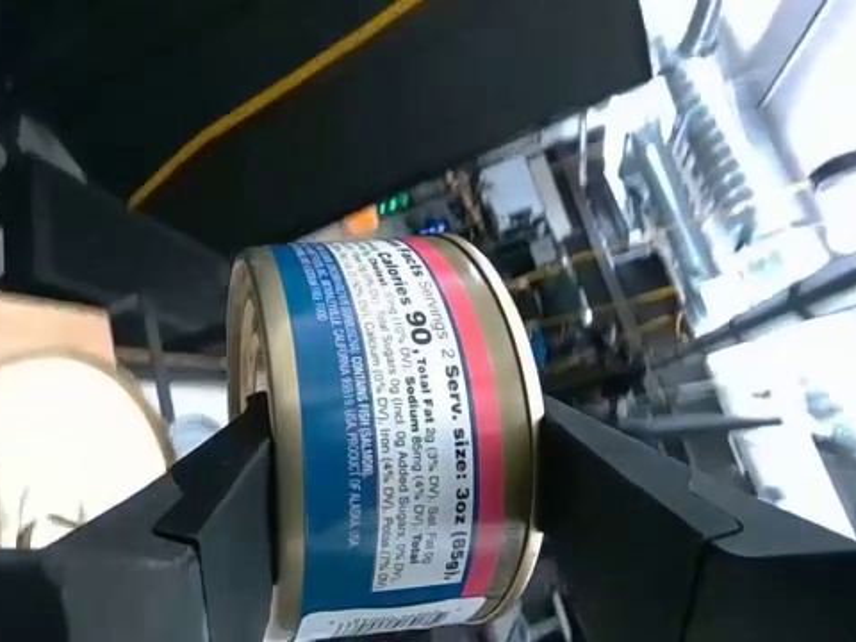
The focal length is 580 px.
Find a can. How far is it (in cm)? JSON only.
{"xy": [382, 346], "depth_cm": 9.3}
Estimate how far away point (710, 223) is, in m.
4.84
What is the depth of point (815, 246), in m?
4.34
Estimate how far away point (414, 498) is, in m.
0.09
